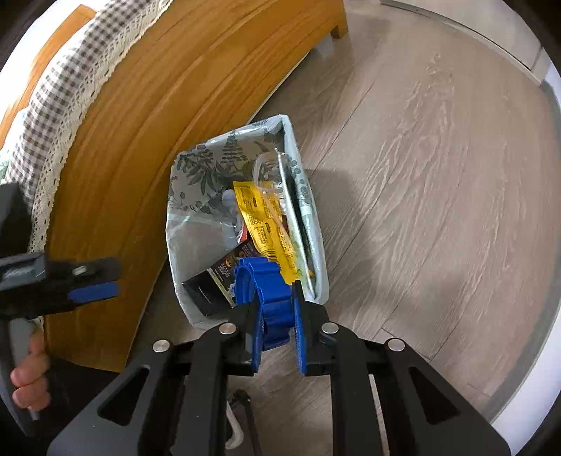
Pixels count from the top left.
Q: How far is the grey wood-grain floor at [438, 175] from where the picture was taken (cm)?
A: Roughly 36.0 centimeters from the viewpoint.
Q: If I drew a straight line from the grey wood-grain floor at [438, 175] to the point at [411, 181], how long would it be (cm)?
A: Around 7.1 centimeters.
Q: Which is nearer to us in this shot, the point at [191, 186] or the point at [344, 235]?
A: That would be the point at [191, 186].
Q: Which one's further back, the point at [112, 187] or the point at [415, 288]?
A: The point at [415, 288] is deeper.
